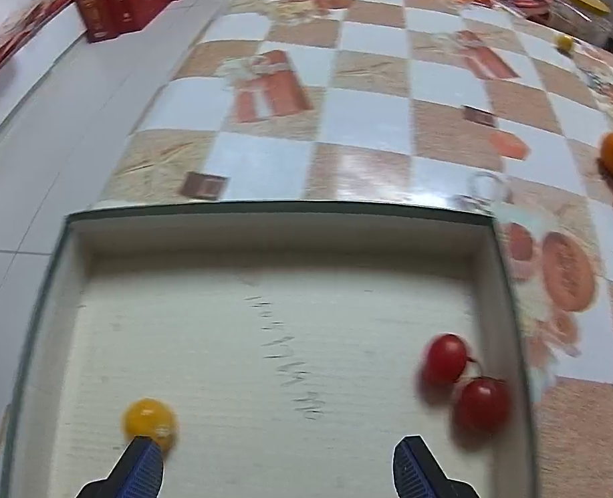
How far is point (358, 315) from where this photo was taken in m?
0.19

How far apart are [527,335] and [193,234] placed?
0.17m

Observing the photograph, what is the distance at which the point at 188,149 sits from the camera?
0.26 m

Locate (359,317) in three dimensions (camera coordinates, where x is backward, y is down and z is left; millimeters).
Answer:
(-186, 31, -24)

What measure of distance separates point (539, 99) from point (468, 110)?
87 millimetres

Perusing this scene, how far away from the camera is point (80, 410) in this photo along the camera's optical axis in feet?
0.53

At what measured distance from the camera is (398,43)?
34.7 cm

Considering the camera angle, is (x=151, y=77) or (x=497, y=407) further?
(x=151, y=77)

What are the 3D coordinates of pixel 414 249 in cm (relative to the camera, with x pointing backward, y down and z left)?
(-20.5, -0.1, -5.5)

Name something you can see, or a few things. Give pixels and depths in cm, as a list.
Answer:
- table [367, 119]: 27.8 cm
- shallow white tray [273, 211]: 18.7 cm

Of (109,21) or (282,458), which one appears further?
(109,21)

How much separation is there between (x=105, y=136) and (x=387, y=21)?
1.09 m

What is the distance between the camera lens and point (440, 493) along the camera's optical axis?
3.09 inches

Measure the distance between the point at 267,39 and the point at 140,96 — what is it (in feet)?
3.81

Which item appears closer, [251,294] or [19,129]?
[251,294]

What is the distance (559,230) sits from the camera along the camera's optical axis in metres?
0.22

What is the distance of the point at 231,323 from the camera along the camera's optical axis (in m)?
0.18

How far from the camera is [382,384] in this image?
16.9 centimetres
